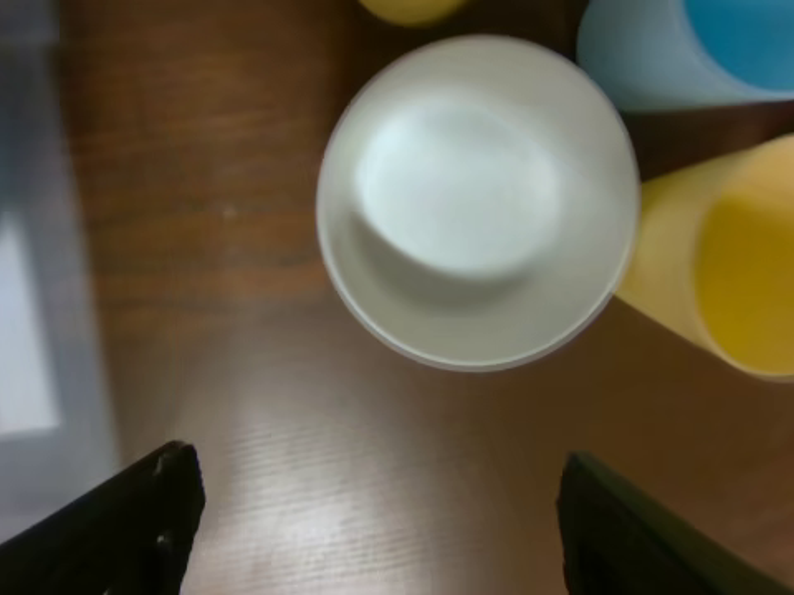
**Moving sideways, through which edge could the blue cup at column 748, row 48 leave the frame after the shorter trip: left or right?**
right

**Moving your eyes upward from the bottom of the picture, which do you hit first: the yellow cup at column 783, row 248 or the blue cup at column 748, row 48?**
the yellow cup

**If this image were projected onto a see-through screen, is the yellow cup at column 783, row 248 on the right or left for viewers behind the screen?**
left

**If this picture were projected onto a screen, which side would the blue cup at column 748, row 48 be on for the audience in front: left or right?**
right

